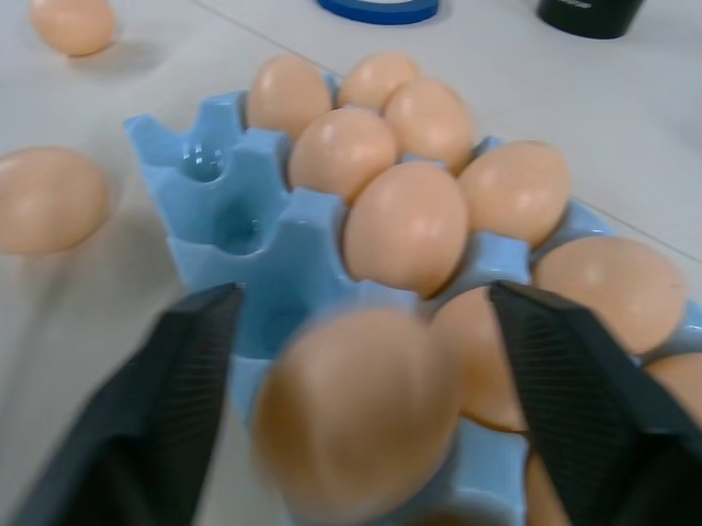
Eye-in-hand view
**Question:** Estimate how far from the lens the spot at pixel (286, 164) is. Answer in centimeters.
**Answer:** Approximately 18.9 cm.

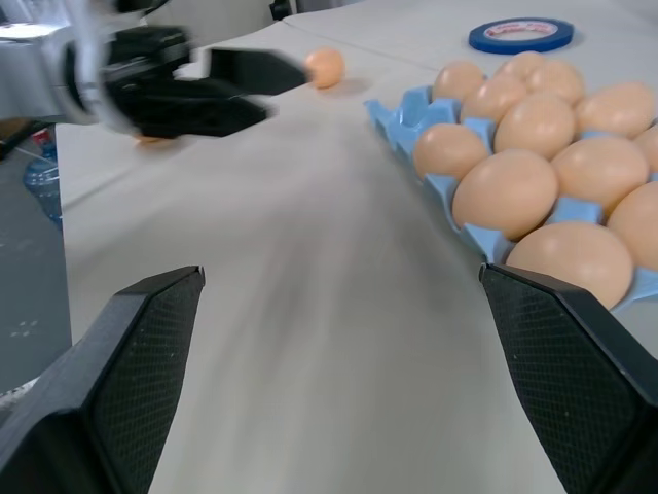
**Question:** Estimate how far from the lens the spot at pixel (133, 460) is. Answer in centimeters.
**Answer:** Approximately 6.4 cm.

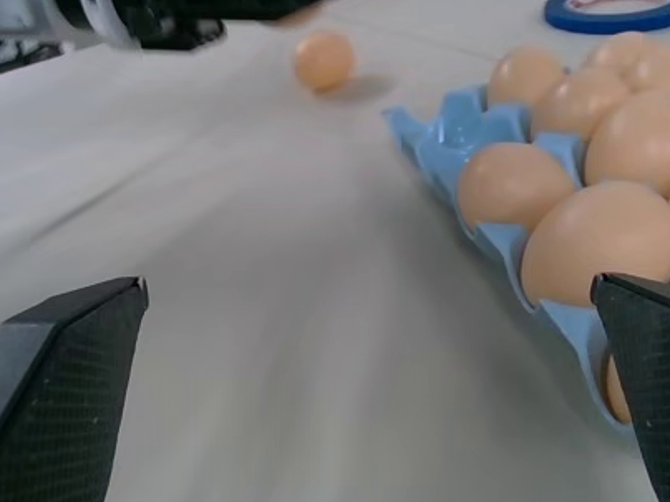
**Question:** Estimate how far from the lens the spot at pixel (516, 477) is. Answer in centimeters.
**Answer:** Approximately 18.1 cm.

